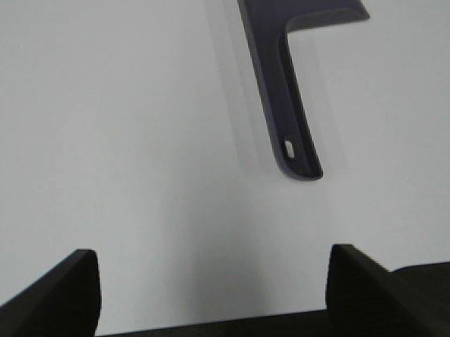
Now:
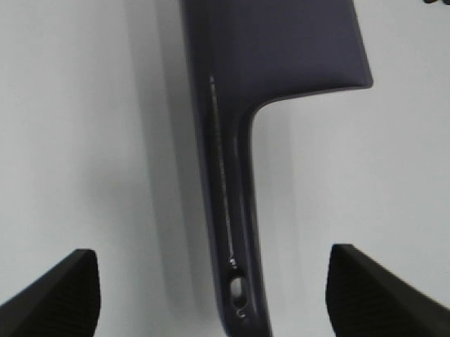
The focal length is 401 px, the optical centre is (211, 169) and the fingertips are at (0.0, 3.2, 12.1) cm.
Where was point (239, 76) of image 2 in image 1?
[273, 7]
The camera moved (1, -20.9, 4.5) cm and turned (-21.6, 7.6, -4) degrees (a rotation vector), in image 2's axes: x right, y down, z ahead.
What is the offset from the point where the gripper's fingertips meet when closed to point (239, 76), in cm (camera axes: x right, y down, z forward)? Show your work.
Match in image 1: (273, 7)
Lens distortion: small
Corrected for the turn = (273, 7) rotated by (21.6, -7.6, 4) degrees = (248, -203)
Disparity in y = -203 - 76 = -279 px
Pixels from centre = -203 - 169 = -372 px
Depth = (focal length · move down - pixels from centre · move ahead) / disparity = (401 · (-20.9) - (-372) · 4.5) / (-279) = (-8380.9 - (-1674)) / (-279) = -6706.9 / (-279) = 24.0 cm
Right of the camera = (x - centre x) · depth / focal length = (239 - 211) · 24.0 / 401 = 1.7 cm
Down from the camera = (y - centre y) · depth / focal length = (76 - 169) · 24.0 / 401 = -5.6 cm
From the fingertips = (right, down, depth) - fingertips = (1.7, -5.6, 24.0) - (0.0, 3.2, 12.1) = (1.7, -8.8, 11.9) cm
Would the fingertips close on that exact spot? no
